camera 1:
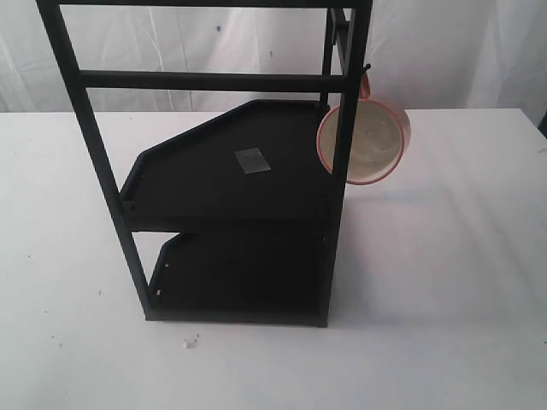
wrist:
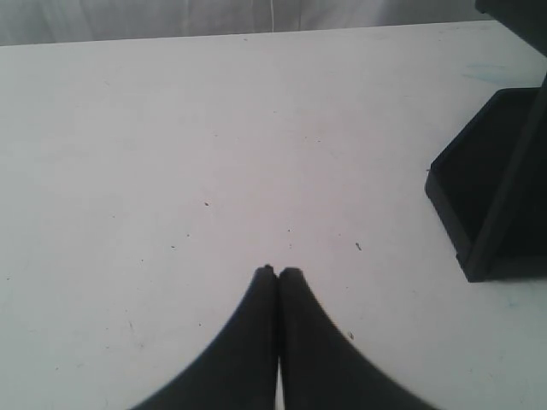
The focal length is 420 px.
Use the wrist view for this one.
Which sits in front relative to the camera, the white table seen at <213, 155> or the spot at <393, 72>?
the white table seen at <213, 155>
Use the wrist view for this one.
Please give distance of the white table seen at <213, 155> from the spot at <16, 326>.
23.1 centimeters
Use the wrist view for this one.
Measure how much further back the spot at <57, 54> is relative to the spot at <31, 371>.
37.5 centimeters
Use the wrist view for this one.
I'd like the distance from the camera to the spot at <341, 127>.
48.3 centimeters
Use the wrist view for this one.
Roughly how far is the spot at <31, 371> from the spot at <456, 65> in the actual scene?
59.1 centimeters
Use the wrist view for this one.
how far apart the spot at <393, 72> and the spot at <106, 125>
37.8 centimeters
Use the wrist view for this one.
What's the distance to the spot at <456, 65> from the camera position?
58.7 centimeters
